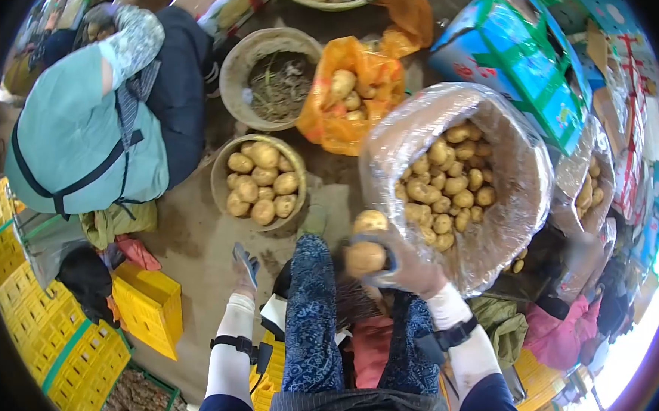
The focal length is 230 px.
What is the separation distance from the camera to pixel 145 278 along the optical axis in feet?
2.737

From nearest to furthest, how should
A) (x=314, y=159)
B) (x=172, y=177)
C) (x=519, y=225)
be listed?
1. (x=172, y=177)
2. (x=519, y=225)
3. (x=314, y=159)

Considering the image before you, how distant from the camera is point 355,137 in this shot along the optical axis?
1.886 feet

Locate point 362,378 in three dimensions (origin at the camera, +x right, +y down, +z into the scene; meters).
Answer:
(0.128, 0.696, 0.724)

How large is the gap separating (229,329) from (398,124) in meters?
0.527

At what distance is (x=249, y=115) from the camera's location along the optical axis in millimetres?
560

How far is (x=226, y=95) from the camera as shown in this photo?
1.565 feet

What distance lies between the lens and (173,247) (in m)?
0.928

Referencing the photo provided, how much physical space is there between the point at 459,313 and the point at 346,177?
1.957ft

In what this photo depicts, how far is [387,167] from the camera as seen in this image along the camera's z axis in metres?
0.432

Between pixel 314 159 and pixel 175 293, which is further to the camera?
pixel 175 293

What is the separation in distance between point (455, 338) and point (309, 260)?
0.541 m

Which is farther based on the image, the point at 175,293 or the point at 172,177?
the point at 175,293

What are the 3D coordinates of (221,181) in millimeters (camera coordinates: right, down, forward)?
(-301, -63, 588)

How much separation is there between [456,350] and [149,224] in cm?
109.9

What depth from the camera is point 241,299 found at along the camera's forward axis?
431 mm

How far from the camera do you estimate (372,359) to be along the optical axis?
757mm

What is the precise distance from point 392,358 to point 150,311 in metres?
0.990

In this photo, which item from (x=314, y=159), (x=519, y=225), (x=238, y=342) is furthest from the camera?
(x=314, y=159)

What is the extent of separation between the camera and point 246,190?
53.7 centimetres

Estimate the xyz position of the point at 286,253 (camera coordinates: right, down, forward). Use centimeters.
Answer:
(-17.2, 19.5, 89.9)

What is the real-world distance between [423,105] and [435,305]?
384mm
